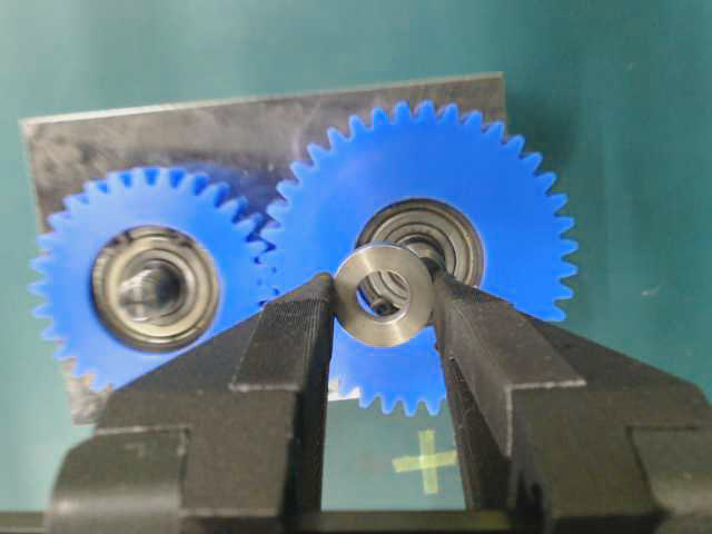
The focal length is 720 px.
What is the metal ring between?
the two gripper fingers
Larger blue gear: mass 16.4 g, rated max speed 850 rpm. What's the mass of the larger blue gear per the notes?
16.4 g
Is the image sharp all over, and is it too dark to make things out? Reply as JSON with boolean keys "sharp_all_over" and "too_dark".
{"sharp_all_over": false, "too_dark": false}
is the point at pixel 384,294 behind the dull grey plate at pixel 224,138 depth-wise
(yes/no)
no
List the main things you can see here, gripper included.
two blue gears with bearings, metal plate, metal ring, dark gripper fingers, yellow cross mark, green surface
